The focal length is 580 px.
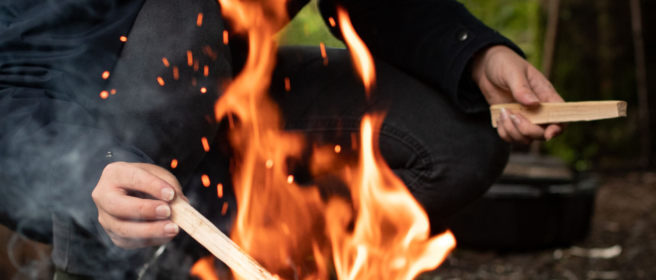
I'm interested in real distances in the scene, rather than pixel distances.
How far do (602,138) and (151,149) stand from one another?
3401mm

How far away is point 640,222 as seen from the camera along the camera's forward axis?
97.7 inches

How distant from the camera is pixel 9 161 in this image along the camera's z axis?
835mm

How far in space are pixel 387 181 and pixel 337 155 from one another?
126mm

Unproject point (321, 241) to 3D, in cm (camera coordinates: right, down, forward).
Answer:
(-2, 23, 132)

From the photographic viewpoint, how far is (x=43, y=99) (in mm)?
828

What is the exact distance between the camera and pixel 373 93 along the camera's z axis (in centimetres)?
127

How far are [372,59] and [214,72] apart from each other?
1.58ft

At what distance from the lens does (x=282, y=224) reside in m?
1.26

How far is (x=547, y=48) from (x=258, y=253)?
240cm

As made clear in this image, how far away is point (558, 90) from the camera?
3683 millimetres

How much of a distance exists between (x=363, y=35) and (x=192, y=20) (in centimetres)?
53

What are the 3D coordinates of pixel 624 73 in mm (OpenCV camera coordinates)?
(1796, -405, 3590)

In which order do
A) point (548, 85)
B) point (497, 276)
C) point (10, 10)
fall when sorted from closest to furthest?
point (10, 10)
point (548, 85)
point (497, 276)

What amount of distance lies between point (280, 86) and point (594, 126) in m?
2.99

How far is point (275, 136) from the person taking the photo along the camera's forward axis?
1.28m

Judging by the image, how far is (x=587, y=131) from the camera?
372 cm

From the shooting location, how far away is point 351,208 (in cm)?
127

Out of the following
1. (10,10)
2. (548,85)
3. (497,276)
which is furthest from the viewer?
(497,276)

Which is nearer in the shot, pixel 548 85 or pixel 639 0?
pixel 548 85

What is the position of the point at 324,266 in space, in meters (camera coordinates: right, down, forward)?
(-0.01, 0.29, 1.34)

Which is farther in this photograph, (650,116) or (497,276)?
(650,116)

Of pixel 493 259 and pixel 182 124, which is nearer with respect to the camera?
pixel 182 124
